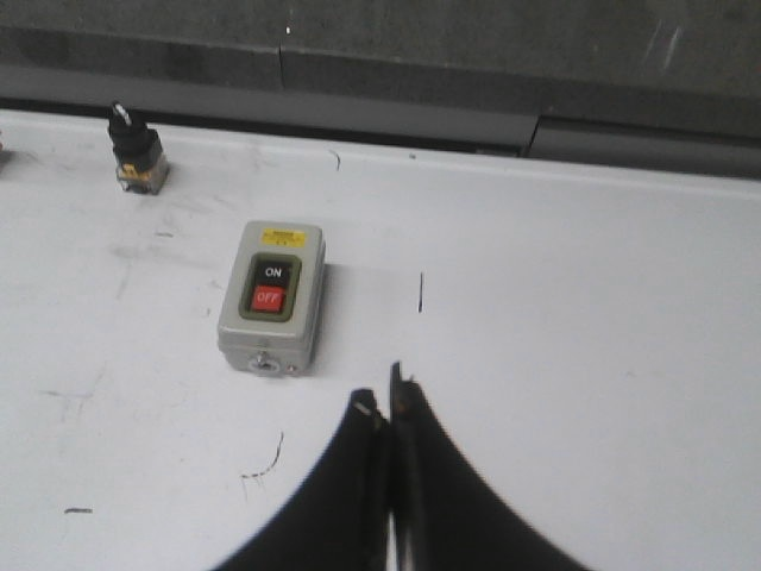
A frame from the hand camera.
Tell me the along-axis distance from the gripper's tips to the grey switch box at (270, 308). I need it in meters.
That'd be 0.233 meters.
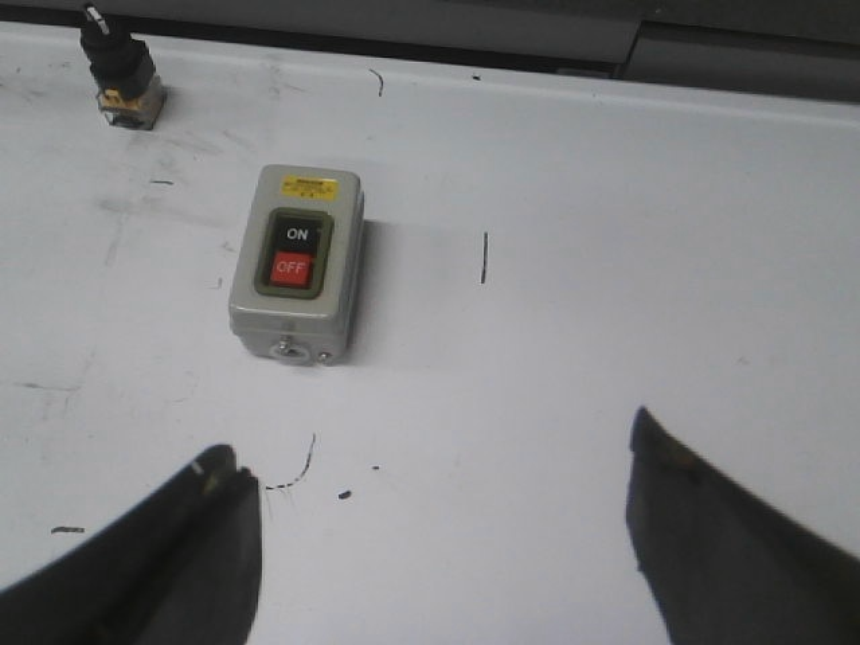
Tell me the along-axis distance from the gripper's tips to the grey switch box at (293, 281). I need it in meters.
That'd be 0.210 meters.
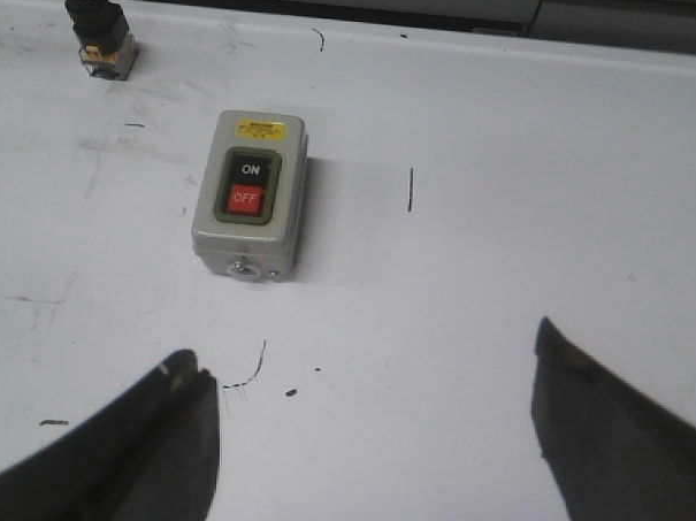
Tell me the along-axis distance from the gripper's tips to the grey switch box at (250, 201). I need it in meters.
That'd be 0.214 meters.
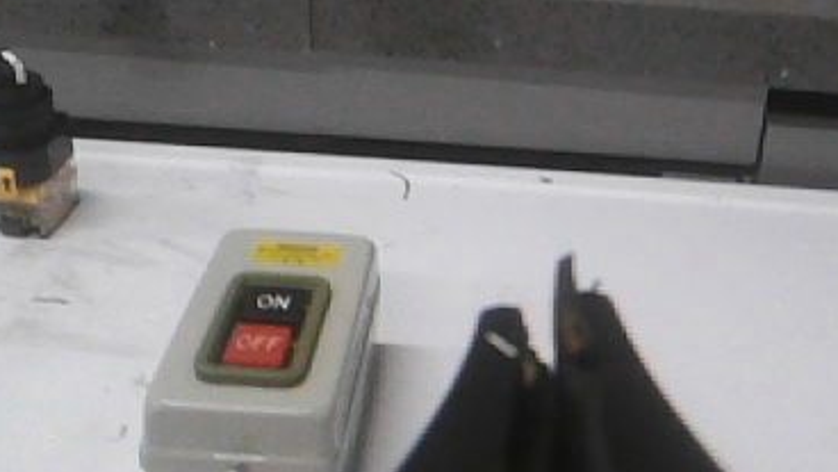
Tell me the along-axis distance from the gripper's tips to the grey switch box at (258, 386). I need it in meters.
That'd be 0.176 meters.
